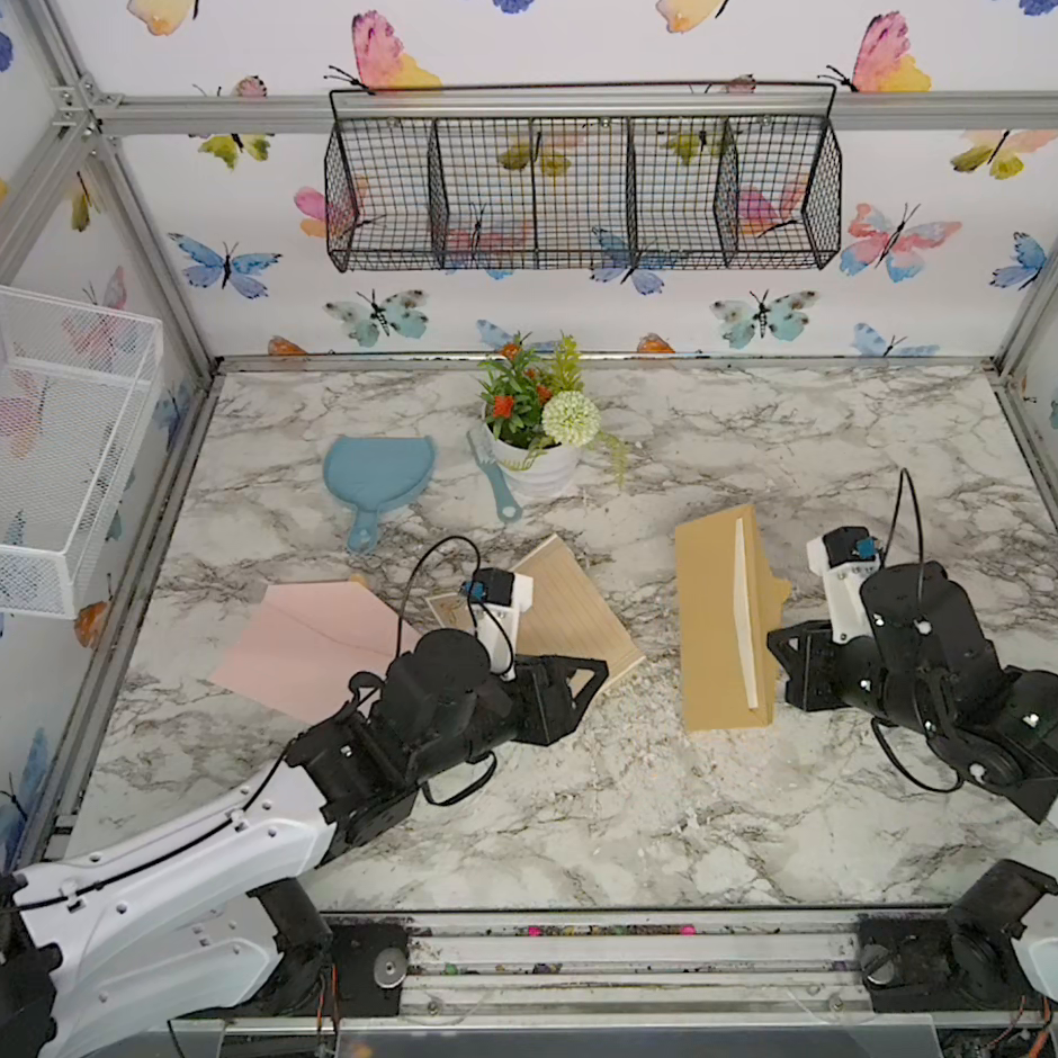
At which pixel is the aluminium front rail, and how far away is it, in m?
(762, 967), 0.766 m
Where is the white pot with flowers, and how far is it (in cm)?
(537, 415), 96.9 cm
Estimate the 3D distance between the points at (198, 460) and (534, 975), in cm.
75.0
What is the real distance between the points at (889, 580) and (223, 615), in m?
0.737
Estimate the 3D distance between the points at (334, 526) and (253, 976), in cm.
53.3
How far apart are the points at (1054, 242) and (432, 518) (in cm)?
88.4
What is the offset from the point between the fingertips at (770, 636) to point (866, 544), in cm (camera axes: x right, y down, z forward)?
5.6, -9.6, -9.2
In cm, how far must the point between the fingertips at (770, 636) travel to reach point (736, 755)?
17.5
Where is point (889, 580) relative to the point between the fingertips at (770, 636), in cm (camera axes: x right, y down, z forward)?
4.4, -7.9, -17.2
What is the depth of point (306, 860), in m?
0.560
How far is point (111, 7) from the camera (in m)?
0.883
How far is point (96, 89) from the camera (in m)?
0.944
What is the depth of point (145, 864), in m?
0.482
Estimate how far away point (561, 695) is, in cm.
70.3
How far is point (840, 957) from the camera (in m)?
0.766
